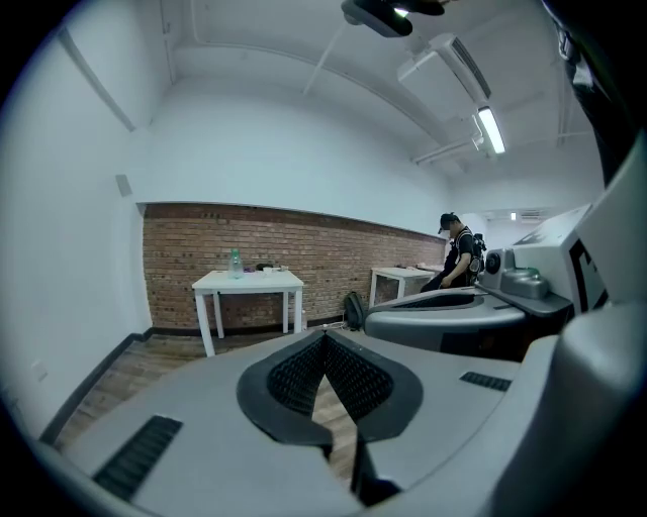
the depth at pixel 197,178?
Answer:
Somewhere near 112 centimetres.
Estimate the distance that separates pixel 408,176 and pixel 191,343.
Answer:
Looks like 393 centimetres.
Checking: how far is pixel 334,305 from my camera right now?
Answer:
That's 205 centimetres.
Estimate depth: pixel 438,144.
Answer:
The depth is 209 centimetres.
Is pixel 364,222 or pixel 412,276 the nearer one?
Answer:
It's pixel 412,276.
How far into the scene is pixel 408,176, counting from the camera?
Answer:
Roughly 235 centimetres from the viewpoint.
how far away is pixel 191,343 from the camera in this shot
Answer:
That's 119 centimetres.
